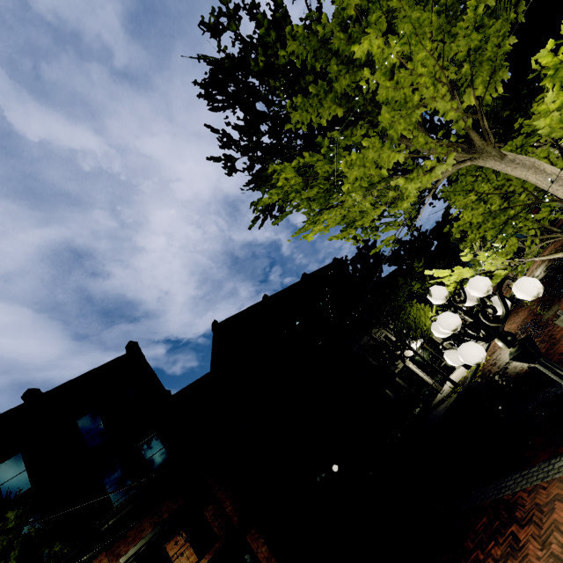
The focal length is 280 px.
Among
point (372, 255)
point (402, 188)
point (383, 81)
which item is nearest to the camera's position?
point (383, 81)

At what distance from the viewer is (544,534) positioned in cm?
503

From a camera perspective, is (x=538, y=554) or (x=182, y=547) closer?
(x=538, y=554)

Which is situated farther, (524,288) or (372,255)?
(372,255)

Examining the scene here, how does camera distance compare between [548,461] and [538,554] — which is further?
[548,461]

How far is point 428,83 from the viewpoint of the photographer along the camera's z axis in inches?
144

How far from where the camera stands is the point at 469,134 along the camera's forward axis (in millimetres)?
4195

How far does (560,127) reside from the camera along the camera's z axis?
9.19ft

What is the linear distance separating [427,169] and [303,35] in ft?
8.66

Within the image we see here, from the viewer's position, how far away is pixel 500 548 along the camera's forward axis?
562 centimetres

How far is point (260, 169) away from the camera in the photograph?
6.80 meters

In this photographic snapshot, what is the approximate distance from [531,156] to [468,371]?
56.6 ft

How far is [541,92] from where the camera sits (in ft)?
34.9

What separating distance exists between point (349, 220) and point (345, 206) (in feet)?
2.59

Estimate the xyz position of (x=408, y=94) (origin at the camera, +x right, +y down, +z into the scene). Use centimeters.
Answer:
(167, -245, 369)

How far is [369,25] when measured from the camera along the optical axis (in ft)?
12.7

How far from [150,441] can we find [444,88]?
17.9 metres

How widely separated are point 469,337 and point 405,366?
21.3 m

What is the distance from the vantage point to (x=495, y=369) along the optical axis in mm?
14281

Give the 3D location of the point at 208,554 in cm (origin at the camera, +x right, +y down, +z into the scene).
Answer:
(-309, 1161, 1197)

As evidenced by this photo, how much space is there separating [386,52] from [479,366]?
19.2 meters

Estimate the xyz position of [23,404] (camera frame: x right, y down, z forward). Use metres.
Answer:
(-12.91, 6.13, 14.07)

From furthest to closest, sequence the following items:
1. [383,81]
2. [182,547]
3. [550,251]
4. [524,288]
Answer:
[550,251] > [182,547] > [383,81] > [524,288]
